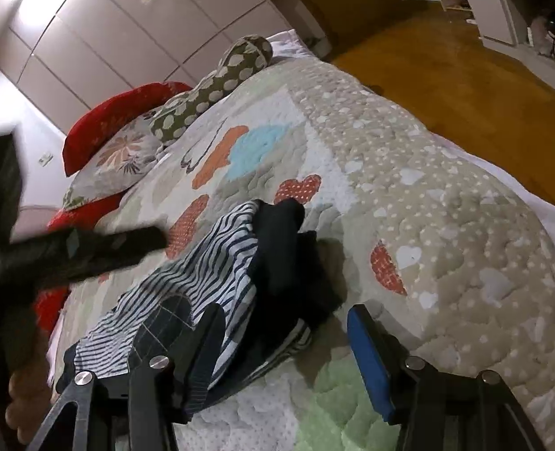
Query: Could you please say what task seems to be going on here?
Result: Handling or folding clothing
Query: how far away is the spot at pixel (68,120) from the wooden floor at (467,57)
Result: 3.025 meters
Query: Check: the wooden floor at (467,57) nearer than 1.9 meters to camera?
Result: yes
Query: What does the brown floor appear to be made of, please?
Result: Wood or wood-look boards
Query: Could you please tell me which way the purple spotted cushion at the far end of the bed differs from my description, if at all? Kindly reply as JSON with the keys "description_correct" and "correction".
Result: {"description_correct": false, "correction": "The spotted cushion is green, not purple."}
Query: What distance separates the heart-patterned quilt at (444,243) from the camera?
Result: 0.115 meters
Query: Any idea how far the heart-patterned quilt at (444,243) is from the spot at pixel (351,20)?
Result: 2.739 meters
